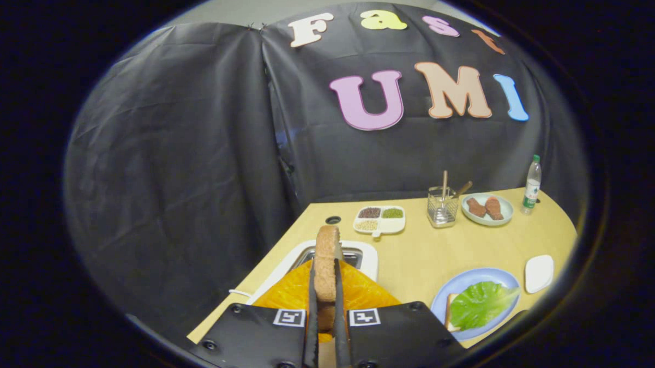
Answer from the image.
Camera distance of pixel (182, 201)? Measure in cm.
Around 46.8 centimeters.
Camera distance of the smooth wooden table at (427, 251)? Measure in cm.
Around 36.7 centimeters.
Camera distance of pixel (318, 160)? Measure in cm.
Around 84.9 centimeters.
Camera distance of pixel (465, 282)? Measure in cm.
Around 20.9 centimeters.
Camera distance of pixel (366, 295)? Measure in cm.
Around 7.9 centimeters.
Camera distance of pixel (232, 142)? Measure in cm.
Around 63.8 centimeters.
